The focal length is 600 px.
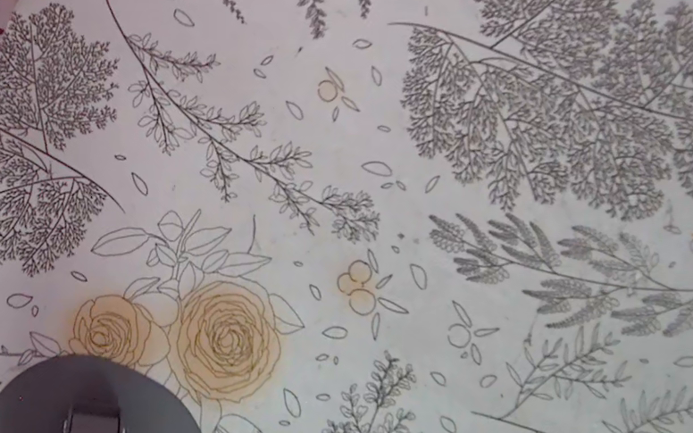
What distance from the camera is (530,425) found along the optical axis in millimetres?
263

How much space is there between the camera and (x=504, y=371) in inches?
10.20

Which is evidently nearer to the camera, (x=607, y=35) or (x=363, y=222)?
(x=363, y=222)

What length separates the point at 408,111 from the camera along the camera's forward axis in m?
0.245

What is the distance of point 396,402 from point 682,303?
0.114 metres

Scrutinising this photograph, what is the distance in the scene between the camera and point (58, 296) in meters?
0.195

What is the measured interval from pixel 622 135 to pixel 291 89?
0.128 meters

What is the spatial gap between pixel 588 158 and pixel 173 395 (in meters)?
0.176

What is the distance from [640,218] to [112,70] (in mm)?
204

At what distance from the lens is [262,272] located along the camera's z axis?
8.81 inches

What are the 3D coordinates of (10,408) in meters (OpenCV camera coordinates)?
(-0.112, 0.063, 0.187)

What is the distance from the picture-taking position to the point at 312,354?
231 mm

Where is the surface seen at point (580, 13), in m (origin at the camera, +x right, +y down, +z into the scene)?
(0.083, -0.075, 0.272)

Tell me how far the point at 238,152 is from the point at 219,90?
2.2 centimetres

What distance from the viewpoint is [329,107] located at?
0.233 m

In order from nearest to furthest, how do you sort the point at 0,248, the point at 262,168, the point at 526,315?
the point at 0,248 → the point at 262,168 → the point at 526,315

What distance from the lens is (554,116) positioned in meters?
0.268

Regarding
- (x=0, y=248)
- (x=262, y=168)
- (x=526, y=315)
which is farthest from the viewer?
(x=526, y=315)

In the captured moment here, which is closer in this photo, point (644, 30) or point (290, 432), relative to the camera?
point (290, 432)

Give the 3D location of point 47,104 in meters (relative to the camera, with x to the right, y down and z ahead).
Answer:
(-0.103, -0.036, 0.192)

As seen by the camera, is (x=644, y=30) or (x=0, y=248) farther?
(x=644, y=30)

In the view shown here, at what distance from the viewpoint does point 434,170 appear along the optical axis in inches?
9.81

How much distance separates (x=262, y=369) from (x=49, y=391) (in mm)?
75
